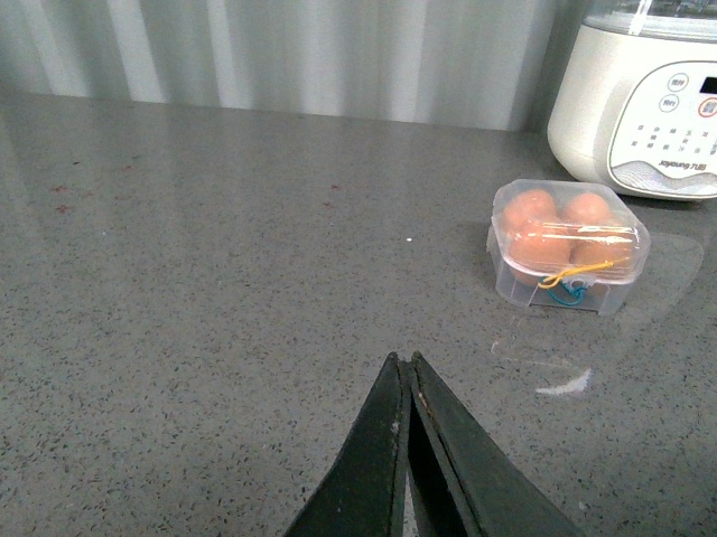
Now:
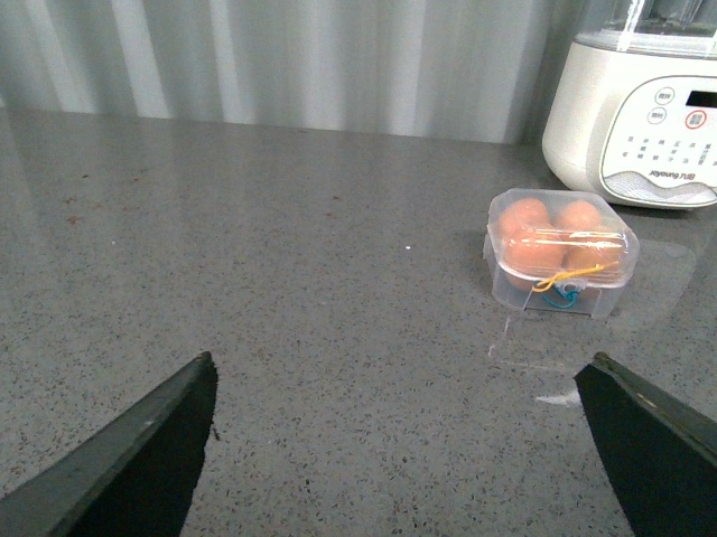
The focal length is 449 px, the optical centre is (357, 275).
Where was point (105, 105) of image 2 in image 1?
[98, 89]
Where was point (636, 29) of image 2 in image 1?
[650, 11]
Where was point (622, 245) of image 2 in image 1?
[633, 240]
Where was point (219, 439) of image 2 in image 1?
[211, 443]
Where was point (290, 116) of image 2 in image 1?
[288, 102]
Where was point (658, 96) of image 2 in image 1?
[671, 83]
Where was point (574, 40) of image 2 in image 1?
[583, 23]
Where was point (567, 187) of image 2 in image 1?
[574, 177]
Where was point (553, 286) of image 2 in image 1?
[560, 283]
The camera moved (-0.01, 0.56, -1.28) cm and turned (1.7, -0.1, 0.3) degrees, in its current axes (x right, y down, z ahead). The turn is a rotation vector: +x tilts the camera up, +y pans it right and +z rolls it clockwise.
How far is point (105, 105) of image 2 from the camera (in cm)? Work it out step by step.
In image 1: (98, 89)
Lens distortion: small
Corrected for the turn = (98, 89) rotated by (-1.7, 0.1, -0.3) degrees = (101, 106)
Parallax in x = 101 - 105 = -4 px, too small to triangulate
Estimated depth ≈ 77.7 cm
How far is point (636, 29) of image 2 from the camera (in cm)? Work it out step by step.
In image 1: (650, 11)
Lens distortion: small
Corrected for the turn = (650, 11) rotated by (-1.7, 0.1, -0.3) degrees = (645, 27)
Parallax in x = 645 - 636 = 9 px, too small to triangulate
Estimated depth ≈ 46.9 cm
